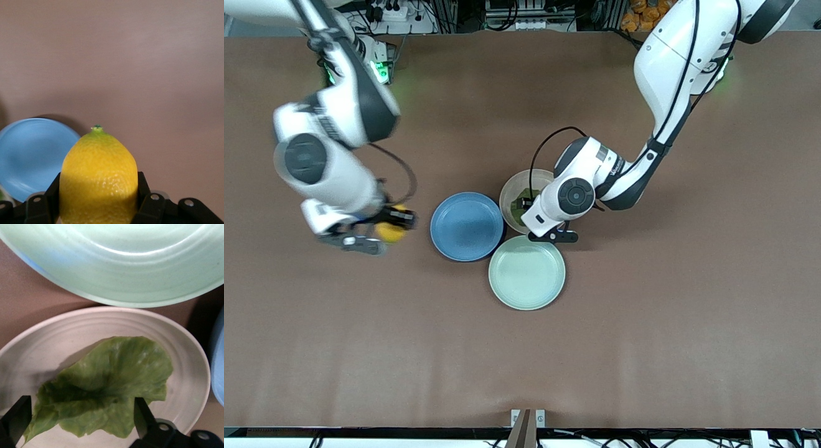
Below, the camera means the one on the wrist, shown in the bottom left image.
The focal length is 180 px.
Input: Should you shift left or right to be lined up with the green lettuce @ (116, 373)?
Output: I'm going with right.
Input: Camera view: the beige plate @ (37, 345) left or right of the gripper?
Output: Going by the photo, left.
